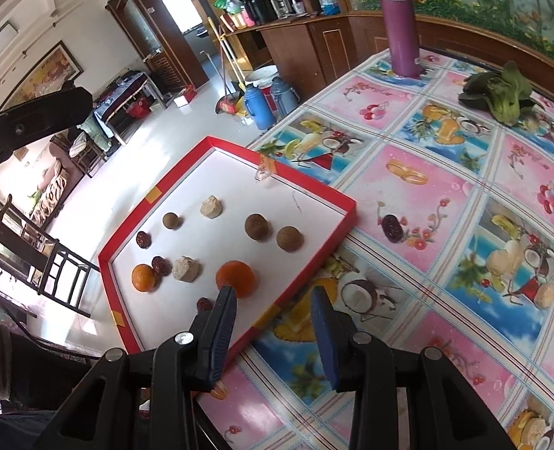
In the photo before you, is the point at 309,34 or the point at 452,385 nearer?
the point at 452,385

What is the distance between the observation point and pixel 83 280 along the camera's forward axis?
1.46 meters

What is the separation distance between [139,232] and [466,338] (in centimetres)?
39.8

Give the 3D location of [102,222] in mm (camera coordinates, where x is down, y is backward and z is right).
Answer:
(-30, -1961, -1720)

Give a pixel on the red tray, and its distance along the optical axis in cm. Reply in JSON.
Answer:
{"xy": [317, 189], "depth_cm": 24.1}

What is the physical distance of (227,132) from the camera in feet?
6.31

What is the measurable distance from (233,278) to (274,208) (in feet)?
0.32

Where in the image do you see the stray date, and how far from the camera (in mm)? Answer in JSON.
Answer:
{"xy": [390, 227], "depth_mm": 206}

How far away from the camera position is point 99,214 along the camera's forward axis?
2076 millimetres

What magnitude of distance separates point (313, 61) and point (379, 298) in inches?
59.25

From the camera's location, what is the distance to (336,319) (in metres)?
0.09

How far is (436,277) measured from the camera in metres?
0.18

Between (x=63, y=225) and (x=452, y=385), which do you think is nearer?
(x=452, y=385)

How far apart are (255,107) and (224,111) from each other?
726mm

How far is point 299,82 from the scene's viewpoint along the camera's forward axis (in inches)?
58.90

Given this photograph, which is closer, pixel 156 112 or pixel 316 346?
pixel 316 346

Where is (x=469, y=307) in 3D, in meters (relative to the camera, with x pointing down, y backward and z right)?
(0.070, -0.153, 0.166)

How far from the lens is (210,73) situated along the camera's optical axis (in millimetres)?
3287

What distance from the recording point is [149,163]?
219.0 cm
